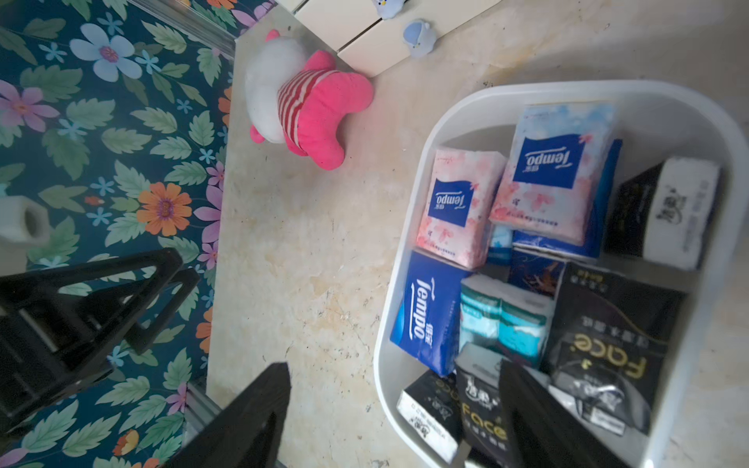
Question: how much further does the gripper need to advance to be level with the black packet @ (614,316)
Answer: 31 mm.

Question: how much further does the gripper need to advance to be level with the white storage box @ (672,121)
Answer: 79 mm.

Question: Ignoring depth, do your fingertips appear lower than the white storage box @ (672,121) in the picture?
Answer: Yes.

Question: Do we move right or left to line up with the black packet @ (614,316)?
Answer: Right.

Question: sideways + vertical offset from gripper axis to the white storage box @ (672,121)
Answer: 145 mm right; 74 mm up.

